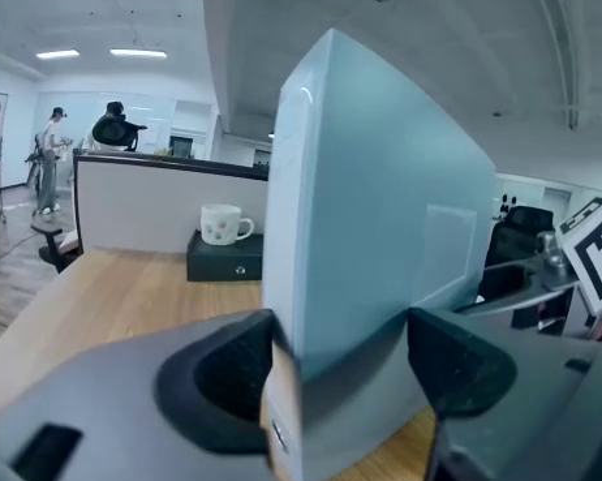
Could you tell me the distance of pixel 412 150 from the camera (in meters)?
0.07

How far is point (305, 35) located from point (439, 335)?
396.7 centimetres

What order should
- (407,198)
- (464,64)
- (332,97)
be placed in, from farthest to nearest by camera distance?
(464,64)
(407,198)
(332,97)

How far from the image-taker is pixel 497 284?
6.25 inches

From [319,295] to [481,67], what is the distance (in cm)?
412.8

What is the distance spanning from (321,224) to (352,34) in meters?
3.82

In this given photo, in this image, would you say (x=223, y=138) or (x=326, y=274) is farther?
(x=223, y=138)

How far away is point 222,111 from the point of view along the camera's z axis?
3683 mm

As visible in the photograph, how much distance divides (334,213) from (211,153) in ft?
17.23

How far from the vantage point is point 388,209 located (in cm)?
7.0

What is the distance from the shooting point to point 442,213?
0.281ft

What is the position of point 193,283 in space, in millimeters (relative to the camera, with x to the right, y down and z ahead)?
(-243, 99, 433)

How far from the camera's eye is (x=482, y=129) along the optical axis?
2.97 m

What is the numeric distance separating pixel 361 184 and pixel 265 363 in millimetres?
83

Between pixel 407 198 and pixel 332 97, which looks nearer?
pixel 332 97

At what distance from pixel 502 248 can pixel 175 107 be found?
5.68 m

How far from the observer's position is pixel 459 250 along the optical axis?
98mm

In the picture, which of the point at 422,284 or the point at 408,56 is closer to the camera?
the point at 422,284

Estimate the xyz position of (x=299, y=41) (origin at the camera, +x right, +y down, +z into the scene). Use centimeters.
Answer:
(-21.3, -331.7, 237.5)

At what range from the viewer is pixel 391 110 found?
6.1 cm

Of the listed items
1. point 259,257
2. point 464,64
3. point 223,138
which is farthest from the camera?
point 223,138

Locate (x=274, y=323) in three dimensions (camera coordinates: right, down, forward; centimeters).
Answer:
(-1.2, 3.6, 8.4)

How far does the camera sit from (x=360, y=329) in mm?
77
